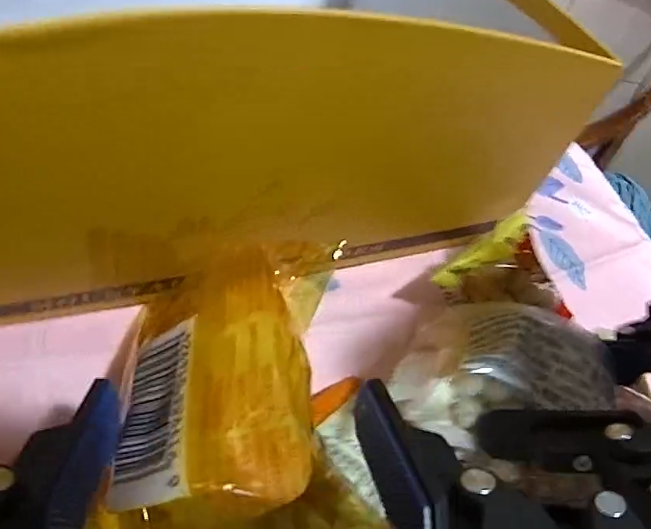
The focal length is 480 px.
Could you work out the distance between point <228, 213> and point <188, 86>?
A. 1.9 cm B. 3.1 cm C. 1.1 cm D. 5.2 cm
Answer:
D.
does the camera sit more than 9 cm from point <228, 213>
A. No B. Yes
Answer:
B.
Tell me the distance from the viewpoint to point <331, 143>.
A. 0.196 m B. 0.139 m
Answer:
B.
